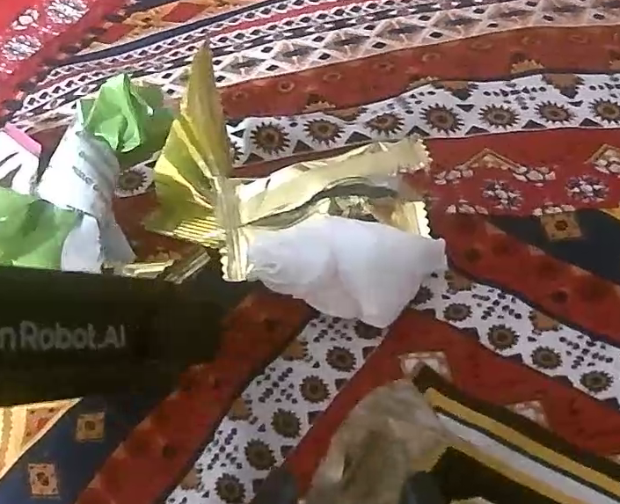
Does point (483, 13) appear closer to the camera than point (418, 197) in this picture?
no
Camera-to-point (492, 201) range?
Looks like 22.5 cm.
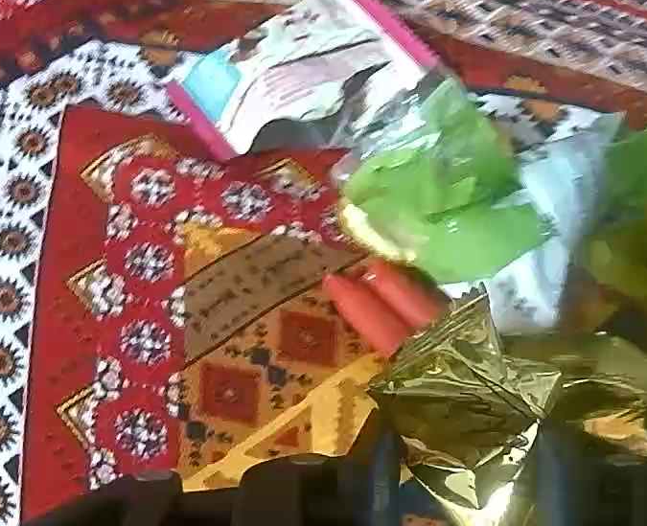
Does the pink-edged packet at (294, 75) appear closer to the camera than the green wrapper at (448, 199) in this picture?
no
Camera-to-crumpled gold foil wrapper at (486, 420) range?
Looks like 13.9 cm.
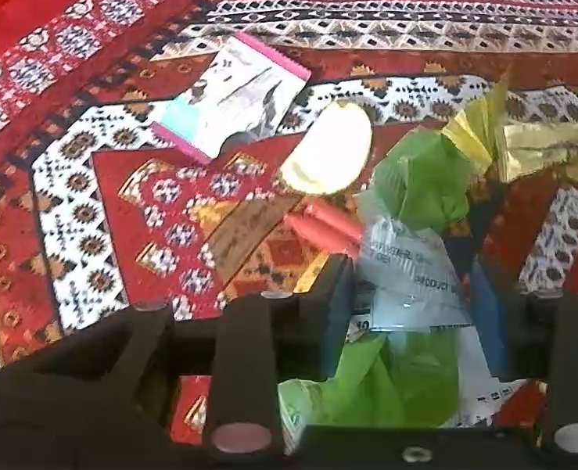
Does the pink packet at (233, 99) appear closer to the camera than the green wrapper at (420, 182) in this picture?
no
Camera-to-point (192, 112) range?
Looks like 32.0 cm.
